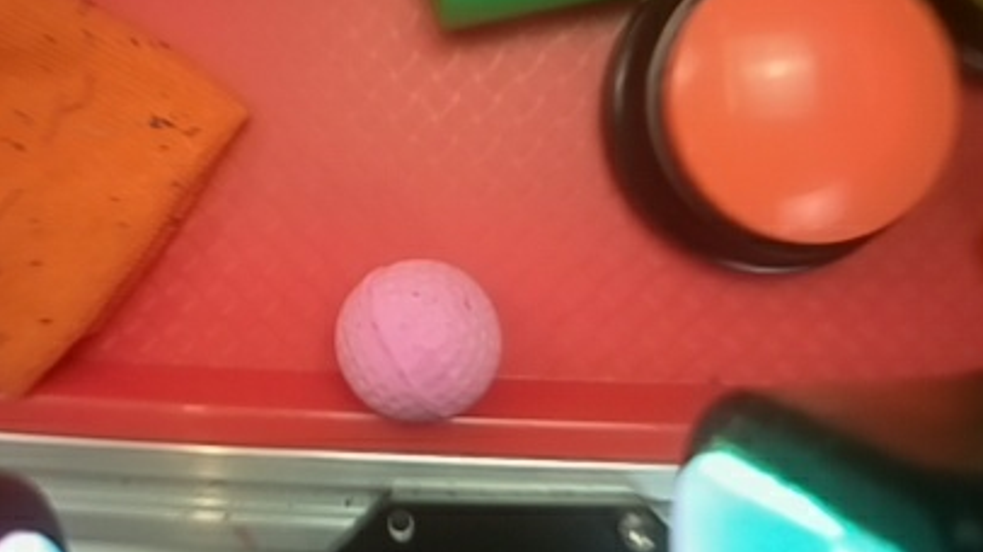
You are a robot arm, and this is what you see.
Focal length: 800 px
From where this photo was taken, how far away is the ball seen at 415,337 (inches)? 7.1 in.
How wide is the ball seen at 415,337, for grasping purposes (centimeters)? 3.9 cm.
